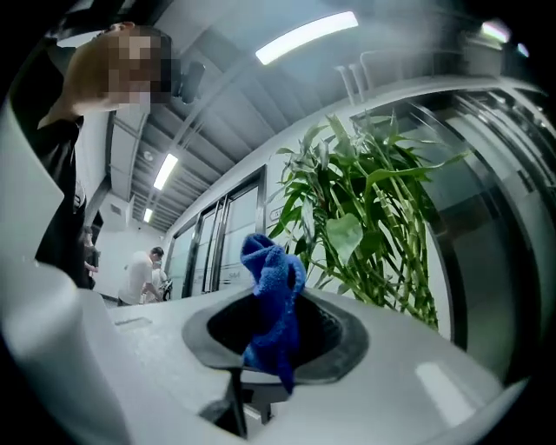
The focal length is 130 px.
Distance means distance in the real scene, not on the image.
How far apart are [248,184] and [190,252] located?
1607 mm

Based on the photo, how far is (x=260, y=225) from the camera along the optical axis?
1241 mm

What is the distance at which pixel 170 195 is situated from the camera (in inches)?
117.57

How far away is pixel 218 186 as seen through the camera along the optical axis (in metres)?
2.46

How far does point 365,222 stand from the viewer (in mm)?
278

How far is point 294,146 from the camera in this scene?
145.3 cm

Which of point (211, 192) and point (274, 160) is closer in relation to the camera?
point (274, 160)

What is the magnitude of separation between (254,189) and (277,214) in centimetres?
72.2

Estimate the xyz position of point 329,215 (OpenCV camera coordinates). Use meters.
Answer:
(0.122, -0.015, 0.311)

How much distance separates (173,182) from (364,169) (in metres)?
3.72

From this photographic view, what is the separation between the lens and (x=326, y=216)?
31.3 centimetres

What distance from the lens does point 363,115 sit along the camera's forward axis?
0.99 metres

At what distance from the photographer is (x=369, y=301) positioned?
0.815ft

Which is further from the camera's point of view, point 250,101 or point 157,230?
point 157,230

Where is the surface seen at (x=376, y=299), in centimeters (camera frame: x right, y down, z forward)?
(23.1, 18.7, 24.4)

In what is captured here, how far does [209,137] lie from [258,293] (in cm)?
261.9
